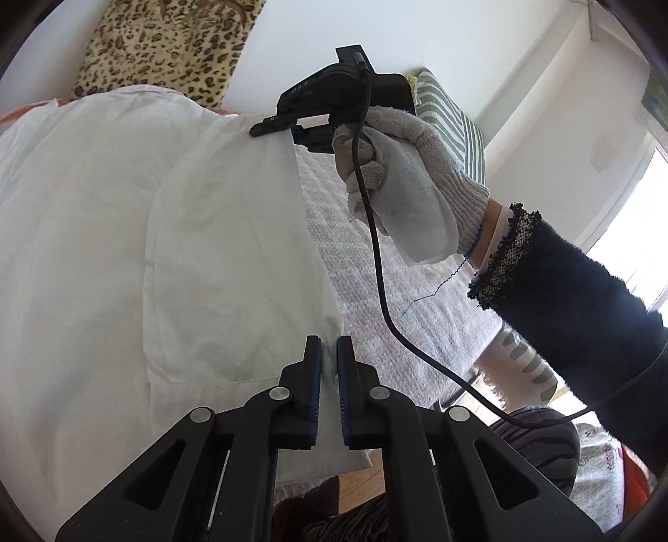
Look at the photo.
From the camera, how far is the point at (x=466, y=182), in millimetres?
Maybe 168 mm.
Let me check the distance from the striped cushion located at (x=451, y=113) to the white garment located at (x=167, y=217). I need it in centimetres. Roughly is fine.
About 91 cm apart.
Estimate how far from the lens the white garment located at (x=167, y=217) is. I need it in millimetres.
167 mm, roughly.
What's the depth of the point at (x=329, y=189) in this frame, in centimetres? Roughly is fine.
40 cm from the camera.
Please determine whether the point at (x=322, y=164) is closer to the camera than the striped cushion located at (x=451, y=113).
yes
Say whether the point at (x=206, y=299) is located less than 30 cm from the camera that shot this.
yes
